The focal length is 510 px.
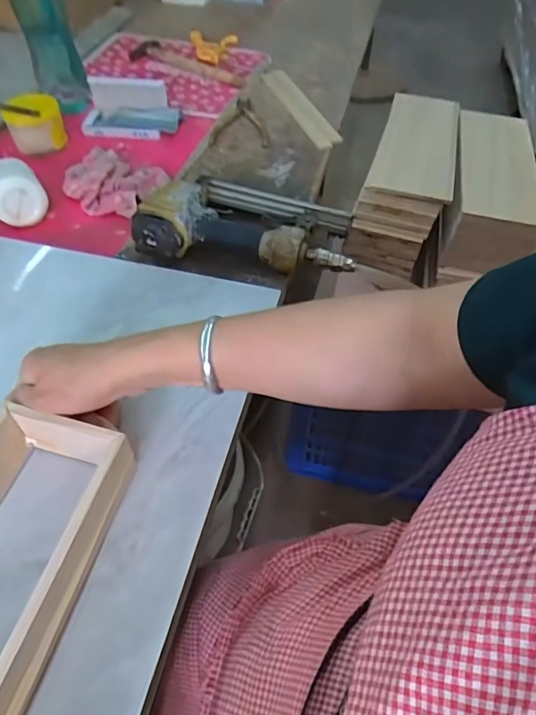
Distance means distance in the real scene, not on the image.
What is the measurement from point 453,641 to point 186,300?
45.3cm

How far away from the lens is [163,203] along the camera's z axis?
575 mm

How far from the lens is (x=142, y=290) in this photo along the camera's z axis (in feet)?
1.804

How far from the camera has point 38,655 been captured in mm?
345

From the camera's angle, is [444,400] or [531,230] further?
[531,230]

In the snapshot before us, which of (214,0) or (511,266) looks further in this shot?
(214,0)

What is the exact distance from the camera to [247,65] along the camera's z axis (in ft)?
3.234

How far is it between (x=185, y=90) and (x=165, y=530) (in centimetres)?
82.8

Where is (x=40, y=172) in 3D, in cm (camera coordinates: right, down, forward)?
(-31.3, -25.4, 69.6)

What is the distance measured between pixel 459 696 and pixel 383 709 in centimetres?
3.2

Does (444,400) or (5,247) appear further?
(5,247)

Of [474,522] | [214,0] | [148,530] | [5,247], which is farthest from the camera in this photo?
[214,0]

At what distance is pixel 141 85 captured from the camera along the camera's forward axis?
803 millimetres

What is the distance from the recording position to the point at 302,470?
3.861 ft

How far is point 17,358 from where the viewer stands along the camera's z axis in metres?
0.502

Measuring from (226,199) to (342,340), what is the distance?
1.278ft

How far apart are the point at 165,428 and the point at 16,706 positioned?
0.702 feet

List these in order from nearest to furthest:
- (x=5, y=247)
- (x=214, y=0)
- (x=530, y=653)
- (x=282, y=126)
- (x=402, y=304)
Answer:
(x=530, y=653) < (x=402, y=304) < (x=5, y=247) < (x=282, y=126) < (x=214, y=0)

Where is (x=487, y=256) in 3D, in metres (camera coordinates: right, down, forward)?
(0.279, -0.128, 0.636)

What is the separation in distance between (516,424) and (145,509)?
301mm

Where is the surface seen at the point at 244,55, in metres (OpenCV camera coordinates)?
(-0.047, -0.599, 0.992)

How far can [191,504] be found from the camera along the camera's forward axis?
0.414m

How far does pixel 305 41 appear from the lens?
40.11 inches
